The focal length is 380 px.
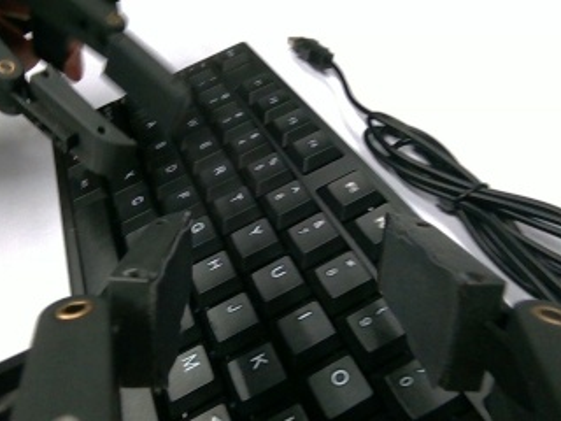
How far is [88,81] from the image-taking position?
260mm

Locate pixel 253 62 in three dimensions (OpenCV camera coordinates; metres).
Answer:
(-0.016, -0.084, 0.216)

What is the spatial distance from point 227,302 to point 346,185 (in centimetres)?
6.2

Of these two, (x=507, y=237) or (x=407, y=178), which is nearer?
(x=507, y=237)

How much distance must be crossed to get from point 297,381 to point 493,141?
141 millimetres

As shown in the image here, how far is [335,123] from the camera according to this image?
0.665 feet

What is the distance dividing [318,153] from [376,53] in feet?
0.37

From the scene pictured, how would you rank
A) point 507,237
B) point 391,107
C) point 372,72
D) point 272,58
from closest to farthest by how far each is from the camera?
1. point 507,237
2. point 391,107
3. point 372,72
4. point 272,58

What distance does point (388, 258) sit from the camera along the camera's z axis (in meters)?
0.09

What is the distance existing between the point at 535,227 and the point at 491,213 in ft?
0.05

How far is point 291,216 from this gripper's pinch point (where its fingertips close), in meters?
0.03

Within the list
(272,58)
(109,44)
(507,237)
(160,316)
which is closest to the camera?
(160,316)

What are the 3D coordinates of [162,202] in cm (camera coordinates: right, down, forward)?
(-5.1, -0.3, 15.9)

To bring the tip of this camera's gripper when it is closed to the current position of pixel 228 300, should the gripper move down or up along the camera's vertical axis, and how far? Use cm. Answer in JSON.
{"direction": "down", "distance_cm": 2.4}

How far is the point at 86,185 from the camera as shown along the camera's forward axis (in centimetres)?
17.4

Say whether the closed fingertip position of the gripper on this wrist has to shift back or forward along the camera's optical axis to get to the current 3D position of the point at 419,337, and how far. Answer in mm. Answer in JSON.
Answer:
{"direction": "back", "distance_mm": 32}

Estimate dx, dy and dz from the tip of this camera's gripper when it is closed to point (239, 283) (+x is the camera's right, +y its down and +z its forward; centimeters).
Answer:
(-1.4, 1.9, 1.8)

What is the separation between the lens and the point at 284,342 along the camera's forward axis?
116mm

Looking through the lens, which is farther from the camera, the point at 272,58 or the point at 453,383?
the point at 272,58

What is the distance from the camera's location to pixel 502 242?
5.58 inches

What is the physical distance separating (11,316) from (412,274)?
0.16 m

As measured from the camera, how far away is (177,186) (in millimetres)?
162

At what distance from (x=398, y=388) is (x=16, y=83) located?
6.44 inches

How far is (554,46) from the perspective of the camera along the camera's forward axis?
216 millimetres

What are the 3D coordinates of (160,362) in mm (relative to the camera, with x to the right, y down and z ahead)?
(-21, 27, 65)

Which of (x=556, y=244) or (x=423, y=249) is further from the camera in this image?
(x=556, y=244)

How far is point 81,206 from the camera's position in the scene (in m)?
0.17
